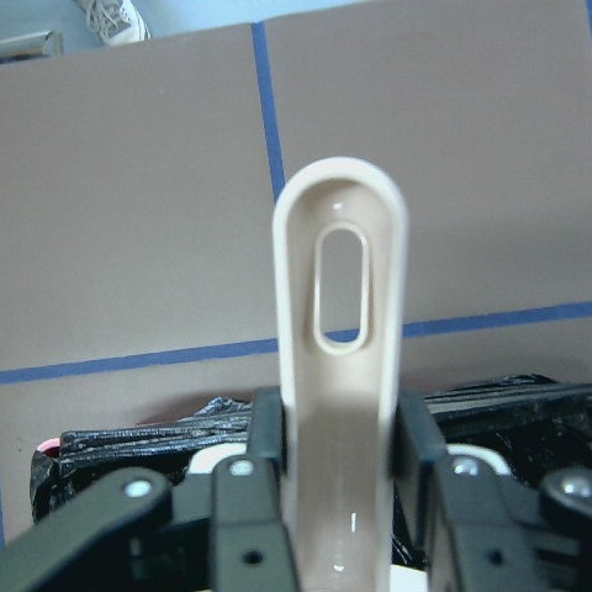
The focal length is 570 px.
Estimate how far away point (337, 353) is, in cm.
15.1
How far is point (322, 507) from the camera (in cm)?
16.1
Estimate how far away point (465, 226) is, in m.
0.40
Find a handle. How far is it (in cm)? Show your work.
Position in the image: (339, 387)
Opposite edges: (280, 374), (396, 374)
Apparent size = 396 - 280 = 116 px
Real size ≈ 2.9 cm
Depth = focal length * real size / apparent size = 570 * 2.9 / 116 = 14.2 cm
